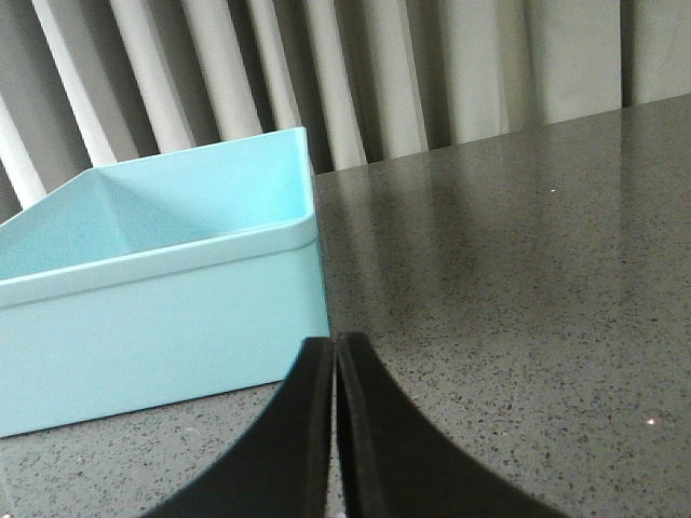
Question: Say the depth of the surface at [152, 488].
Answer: 26.2 cm.

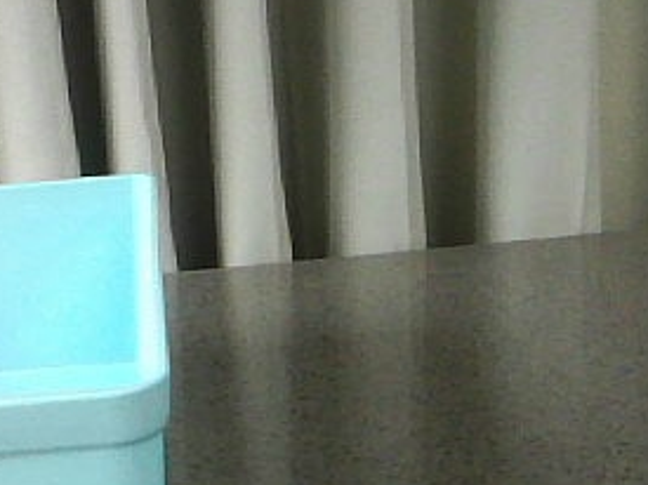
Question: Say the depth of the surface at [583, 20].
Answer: 78.1 cm.

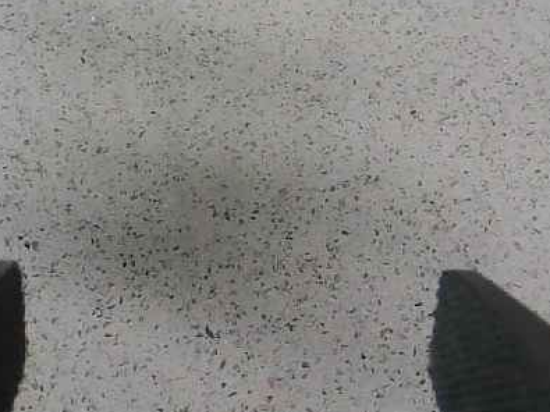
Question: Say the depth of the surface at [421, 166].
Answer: 31.5 cm.

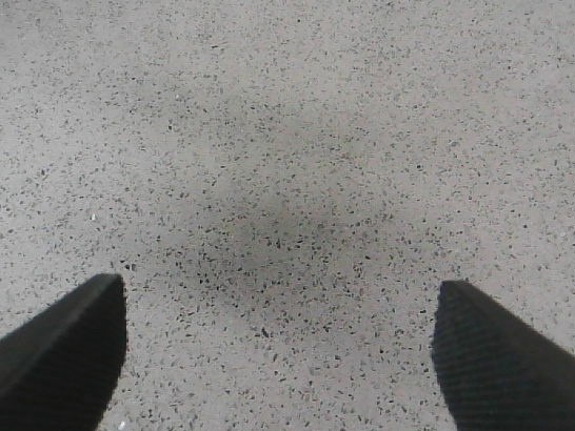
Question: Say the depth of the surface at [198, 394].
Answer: 27.0 cm.

